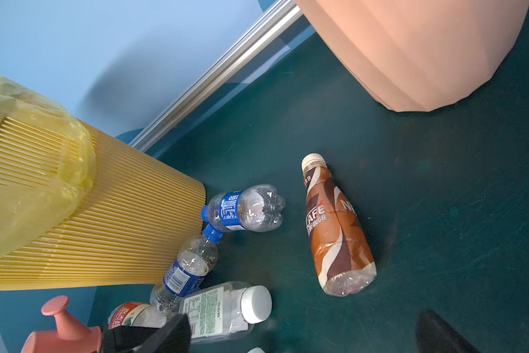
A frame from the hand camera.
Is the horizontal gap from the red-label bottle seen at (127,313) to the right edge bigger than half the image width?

Yes

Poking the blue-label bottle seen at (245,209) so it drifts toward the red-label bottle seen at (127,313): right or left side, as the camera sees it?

Right

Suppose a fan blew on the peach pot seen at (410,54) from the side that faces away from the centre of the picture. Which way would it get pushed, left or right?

Left

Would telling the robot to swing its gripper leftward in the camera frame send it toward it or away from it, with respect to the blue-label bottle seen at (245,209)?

Toward it

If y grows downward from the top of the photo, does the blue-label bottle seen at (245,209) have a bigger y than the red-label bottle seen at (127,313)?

No

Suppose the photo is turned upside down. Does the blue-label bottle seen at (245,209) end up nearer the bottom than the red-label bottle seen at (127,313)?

Yes

